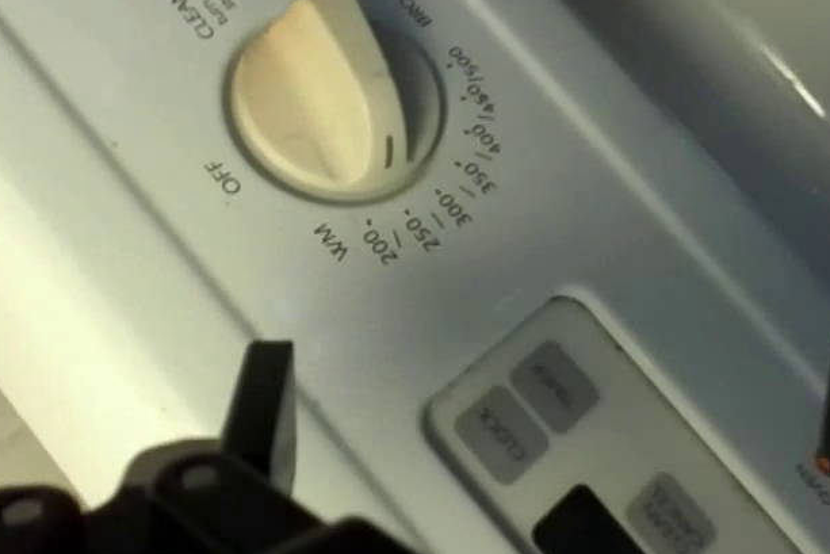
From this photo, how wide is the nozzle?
0.051 meters
